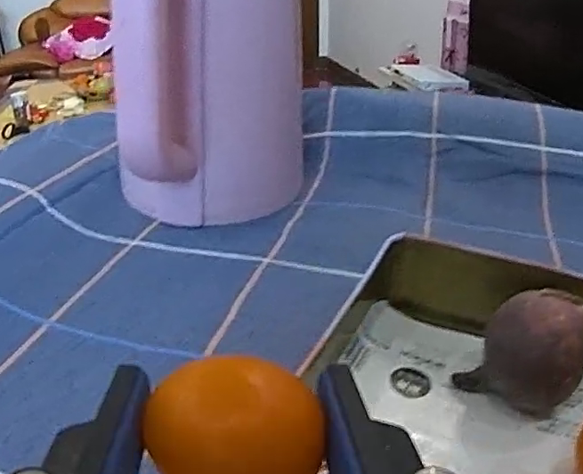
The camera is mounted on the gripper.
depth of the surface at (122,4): 10 in
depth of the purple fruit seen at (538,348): 7 in
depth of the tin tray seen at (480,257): 9 in
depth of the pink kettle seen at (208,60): 12 in
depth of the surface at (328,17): 165 in
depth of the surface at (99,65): 101 in
